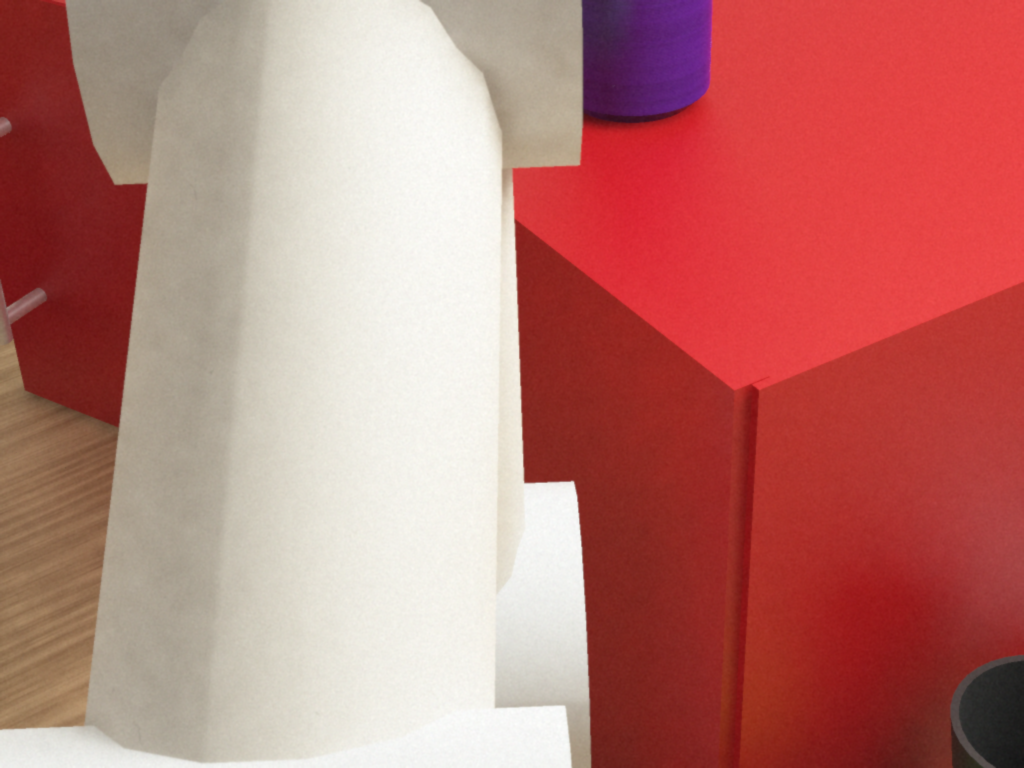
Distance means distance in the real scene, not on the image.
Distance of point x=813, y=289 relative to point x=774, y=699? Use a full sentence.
The 3D distance between point x=774, y=699 and point x=813, y=289 comes to 0.148 m.

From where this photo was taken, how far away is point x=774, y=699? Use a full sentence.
The distance from the camera to point x=774, y=699 is 0.658 m.

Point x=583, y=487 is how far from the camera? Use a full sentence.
The distance between the lens and point x=583, y=487 is 0.686 m.

